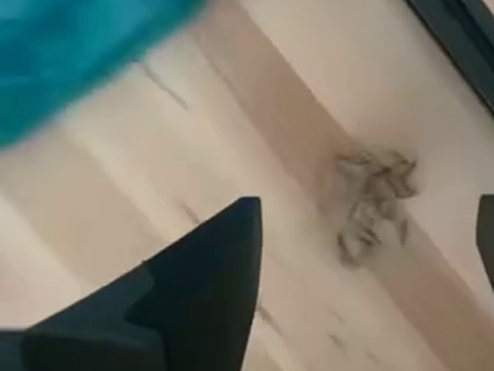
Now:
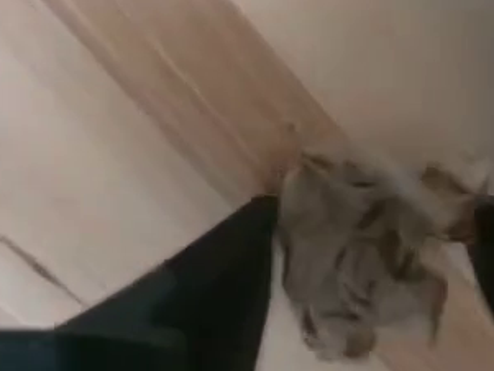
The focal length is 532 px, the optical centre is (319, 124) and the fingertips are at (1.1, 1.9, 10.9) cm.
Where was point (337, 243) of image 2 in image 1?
[352, 202]
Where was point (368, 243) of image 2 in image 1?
[368, 201]
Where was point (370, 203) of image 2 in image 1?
[371, 182]
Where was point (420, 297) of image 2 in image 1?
[397, 229]
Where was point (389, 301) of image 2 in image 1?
[382, 231]
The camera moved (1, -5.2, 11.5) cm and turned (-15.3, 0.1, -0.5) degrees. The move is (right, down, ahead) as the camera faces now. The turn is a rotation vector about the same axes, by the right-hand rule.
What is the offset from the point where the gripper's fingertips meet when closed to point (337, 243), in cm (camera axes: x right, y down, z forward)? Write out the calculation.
Match in image 1: (352, 202)
Lens distortion: small
Corrected for the turn = (352, 202) rotated by (15.3, -0.1, 0.5) degrees = (351, 59)
Shift in y = 59 − 243 = -184 px
Pixels from centre = 59 − 124 = -65 px
Depth = (focal length × move down − pixels from centre × move ahead) / shift = (532 × (-5.2) − (-65) × 11.5) / (-184) = (-2766.4 − (-747.5)) / (-184) = -2018.9 / (-184) = 11.0 cm
Right of the camera = (x − centre x) × depth / focal length = (337 − 319) × 11.0 / 532 = 0.4 cm
Down from the camera = (y − centre y) × depth / focal length = (243 − 124) × 11.0 / 532 = 2.5 cm
From the fingertips = (right, down, depth) − fingertips = (0.4, 2.5, 11.0) − (1.1, 1.9, 10.9) = (-0.7, 0.6, 0.1) cm
Between the fingers? yes
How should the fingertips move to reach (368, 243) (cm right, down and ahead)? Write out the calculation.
Match in image 1: (368, 201)
Lens distortion: small
Corrected for the turn = (368, 201) rotated by (15.3, -0.1, 0.5) degrees = (367, 58)
Shift in y = 58 − 243 = -185 px
Pixels from centre = 58 − 124 = -66 px
Depth = (focal length × move down − pixels from centre × move ahead) / shift = (532 × (-5.2) − (-66) × 11.5) / (-185) = (-2766.4 − (-759)) / (-185) = -2007.4 / (-185) = 10.9 cm
Right of the camera = (x − centre x) × depth / focal length = (368 − 319) × 10.9 / 532 = 1.0 cm
Down from the camera = (y − centre y) × depth / focal length = (243 − 124) × 10.9 / 532 = 2.4 cm
From the fingertips = (right, down, depth) − fingertips = (1.0, 2.4, 10.9) − (1.1, 1.9, 10.9) = (-0.1, 0.5, 0.0) cm
Between the fingers? yes
